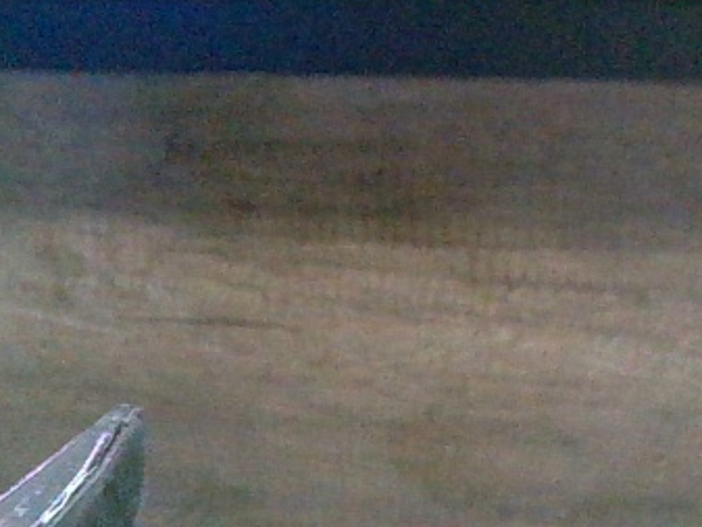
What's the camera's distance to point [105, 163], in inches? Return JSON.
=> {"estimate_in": 10.4}
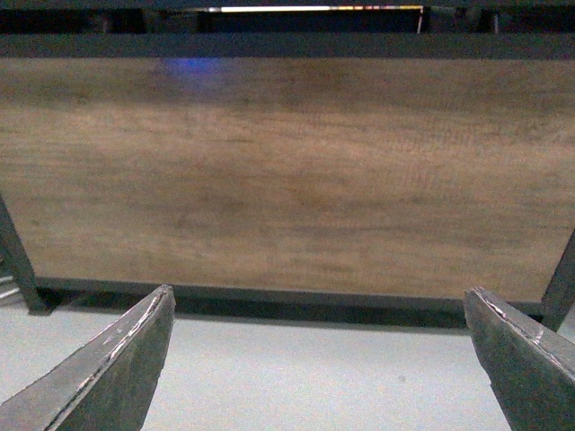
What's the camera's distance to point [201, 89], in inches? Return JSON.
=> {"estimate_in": 19.3}
